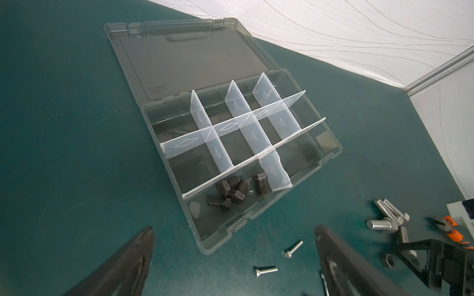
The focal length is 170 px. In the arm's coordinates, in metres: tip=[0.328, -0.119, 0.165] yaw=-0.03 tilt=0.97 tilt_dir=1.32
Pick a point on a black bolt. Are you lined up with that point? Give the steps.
Black bolt: pixel (224, 185)
Going straight down, the gripper lands at: (203, 237)
Gap right in the image ≈ 0.029 m
Gap up in the image ≈ 0.061 m
Image right, in the arm's axes = (cos(yaw), sin(yaw)) = (cos(-0.03), sin(-0.03)) = (1.000, -0.030)
Image up, in the arm's axes = (-sin(yaw), cos(yaw)) = (0.030, 1.000)
Move = gap right * image right + gap up * image up = 0.029 * (1.000, -0.030) + 0.061 * (0.030, 1.000) = (0.031, 0.060) m
Target = tip + move = (0.328, -0.119) + (0.031, 0.060) = (0.359, -0.059) m
Length of the move = sqrt(0.031^2 + 0.060^2) = 0.068 m
Lined up (within 0.02 m)? 0.068 >= 0.02, so no
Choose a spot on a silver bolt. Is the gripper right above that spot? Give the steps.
Silver bolt: pixel (288, 253)
Going straight down, the gripper lands at: (203, 237)
Gap right in the image ≈ 0.135 m
Gap up in the image ≈ -0.023 m
Image right, in the arm's axes = (cos(yaw), sin(yaw)) = (cos(-0.03), sin(-0.03)) = (1.000, -0.030)
Image up, in the arm's axes = (-sin(yaw), cos(yaw)) = (0.030, 1.000)
Move = gap right * image right + gap up * image up = 0.135 * (1.000, -0.030) + (-0.023) * (0.030, 1.000) = (0.134, -0.027) m
Target = tip + move = (0.328, -0.119) + (0.134, -0.027) = (0.462, -0.146) m
Length of the move = sqrt(0.134^2 + (-0.027)^2) = 0.137 m
Lined up (within 0.02 m)? 0.137 >= 0.02, so no
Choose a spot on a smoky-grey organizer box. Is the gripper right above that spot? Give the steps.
Smoky-grey organizer box: pixel (232, 119)
Going straight down, the gripper lands at: (203, 237)
Gap right in the image ≈ 0.032 m
Gap up in the image ≈ 0.148 m
Image right, in the arm's axes = (cos(yaw), sin(yaw)) = (cos(-0.03), sin(-0.03)) = (1.000, -0.030)
Image up, in the arm's axes = (-sin(yaw), cos(yaw)) = (0.030, 1.000)
Move = gap right * image right + gap up * image up = 0.032 * (1.000, -0.030) + 0.148 * (0.030, 1.000) = (0.036, 0.147) m
Target = tip + move = (0.328, -0.119) + (0.036, 0.147) = (0.364, 0.028) m
Length of the move = sqrt(0.036^2 + 0.147^2) = 0.151 m
Lined up (within 0.02 m)? 0.151 >= 0.02, so no
